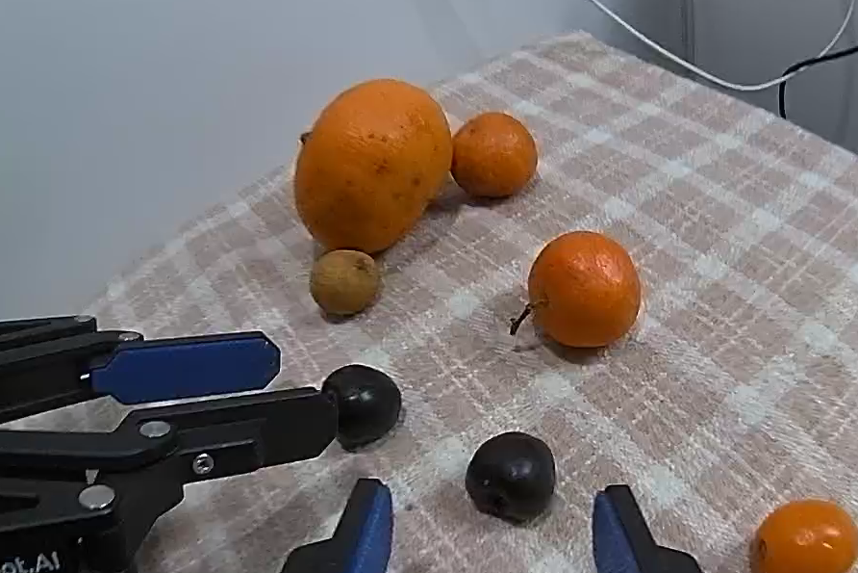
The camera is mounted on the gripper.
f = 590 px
which is tinier in reality, the smaller tan fruit near <345, 276> or the large orange near <372, 164>?

the smaller tan fruit

On the screen, which way vertically is the large orange near <372, 164> from the smaller tan fruit near <345, 276>? Up or down?

up

